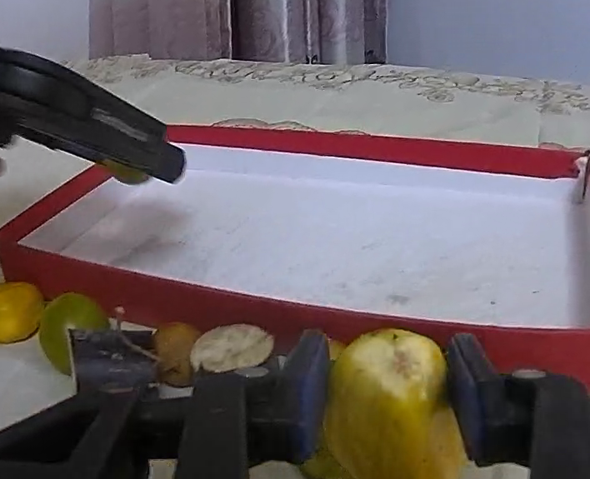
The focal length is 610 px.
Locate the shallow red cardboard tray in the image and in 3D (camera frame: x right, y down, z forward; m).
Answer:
(314, 308), at (0.008, 0.028, 0.249)

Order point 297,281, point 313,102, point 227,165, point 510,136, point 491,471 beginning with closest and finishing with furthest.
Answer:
point 491,471, point 297,281, point 227,165, point 510,136, point 313,102

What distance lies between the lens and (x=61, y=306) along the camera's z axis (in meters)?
0.264

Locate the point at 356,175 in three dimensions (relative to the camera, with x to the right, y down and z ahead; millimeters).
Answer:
(42, -44, 422)

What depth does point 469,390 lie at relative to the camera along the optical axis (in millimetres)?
105

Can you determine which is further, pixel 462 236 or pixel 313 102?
pixel 313 102

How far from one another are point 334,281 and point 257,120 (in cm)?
28.1

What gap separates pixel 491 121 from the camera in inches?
21.08

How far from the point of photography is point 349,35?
124.6 cm

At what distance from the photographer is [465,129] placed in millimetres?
519

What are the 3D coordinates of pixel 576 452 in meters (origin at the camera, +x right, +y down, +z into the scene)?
(0.034, 0.027, 0.069)

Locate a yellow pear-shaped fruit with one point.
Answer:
(399,416)

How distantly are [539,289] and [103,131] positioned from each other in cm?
22.2

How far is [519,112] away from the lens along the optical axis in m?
0.549

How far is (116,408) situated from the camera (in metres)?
0.087

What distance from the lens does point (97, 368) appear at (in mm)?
225

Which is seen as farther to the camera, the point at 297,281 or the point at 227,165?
the point at 227,165

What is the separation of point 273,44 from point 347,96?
507mm
